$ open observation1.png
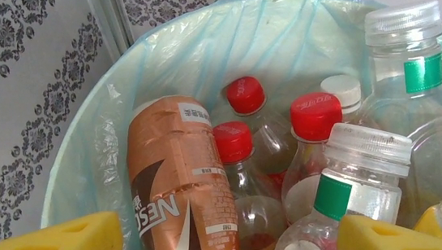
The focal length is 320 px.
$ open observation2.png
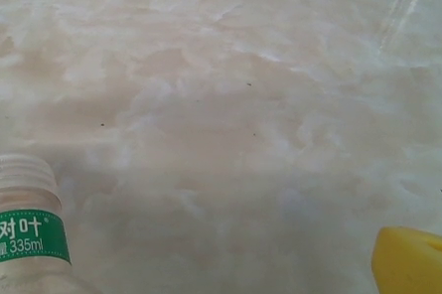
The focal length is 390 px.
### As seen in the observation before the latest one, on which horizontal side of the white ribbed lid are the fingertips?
left

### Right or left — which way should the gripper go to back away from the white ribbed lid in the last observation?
right

